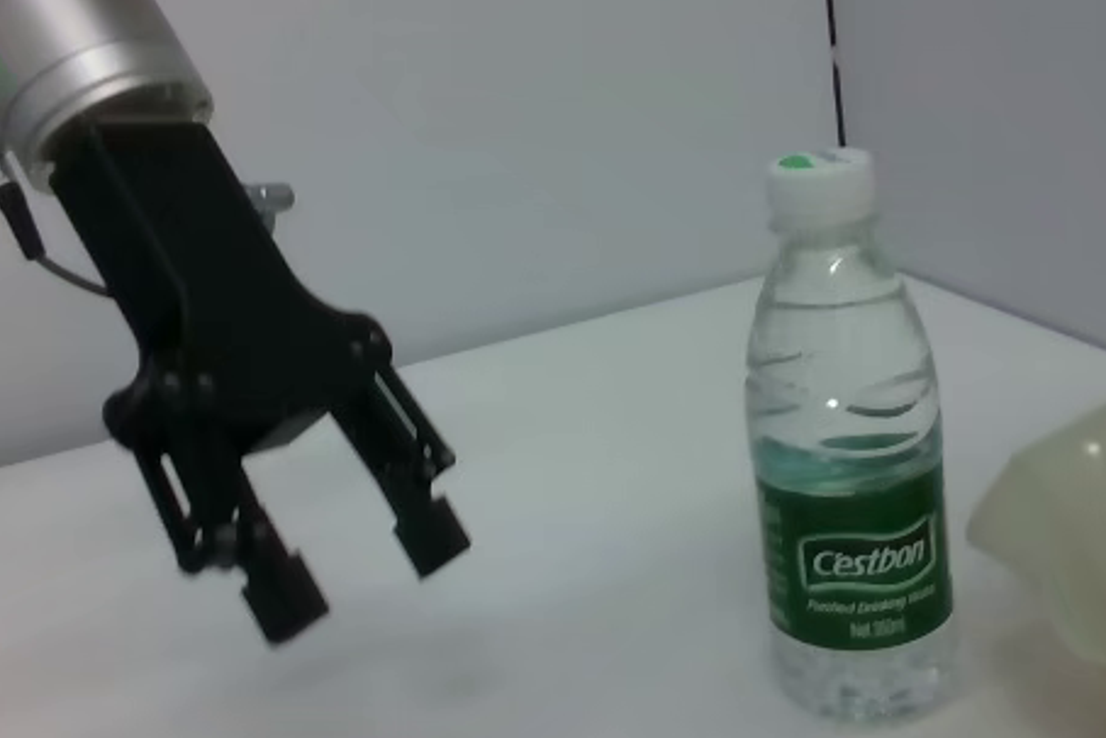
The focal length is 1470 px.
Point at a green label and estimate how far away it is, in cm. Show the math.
Location: (856, 563)
Opposite edges: (769, 571), (946, 554)
Size in the image = √((946 - 769)² + (571 - 554)²) = 178 px
Real size ≈ 5.5 cm
Depth = focal length × real size / size in the image = 1470 × 5.5 / 178 = 45.4 cm
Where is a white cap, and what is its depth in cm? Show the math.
Location: (822, 188)
Opposite edges: (768, 198), (874, 183)
Size in the image = √((874 - 768)² + (198 - 183)²) = 107 px
Real size ≈ 3.1 cm
Depth = focal length × real size / size in the image = 1470 × 3.1 / 107 = 42.6 cm
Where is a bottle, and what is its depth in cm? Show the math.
Location: (839, 388)
Opposite edges: (815, 155), (877, 720)
Size in the image = √((877 - 815)² + (720 - 155)²) = 568 px
Real size ≈ 17.9 cm
Depth = focal length × real size / size in the image = 1470 × 17.9 / 568 = 46.3 cm
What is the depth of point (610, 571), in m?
0.60
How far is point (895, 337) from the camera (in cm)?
44.3
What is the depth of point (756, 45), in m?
0.92
